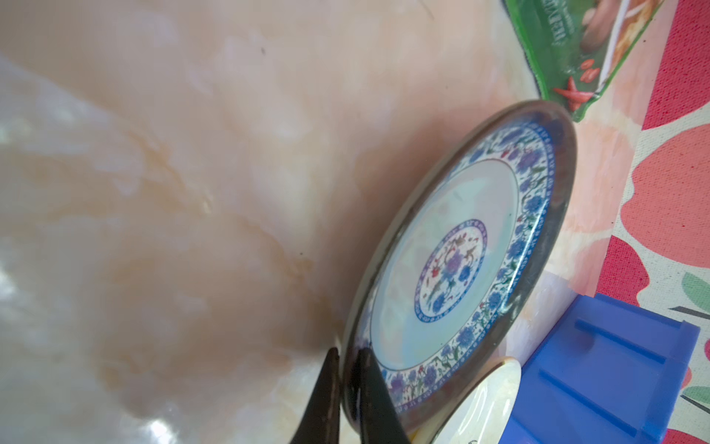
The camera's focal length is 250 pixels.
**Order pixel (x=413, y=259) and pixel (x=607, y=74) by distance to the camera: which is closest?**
pixel (x=413, y=259)

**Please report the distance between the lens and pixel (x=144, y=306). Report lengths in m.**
0.062

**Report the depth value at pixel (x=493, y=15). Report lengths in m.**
0.104

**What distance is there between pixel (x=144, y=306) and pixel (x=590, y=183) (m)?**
0.345

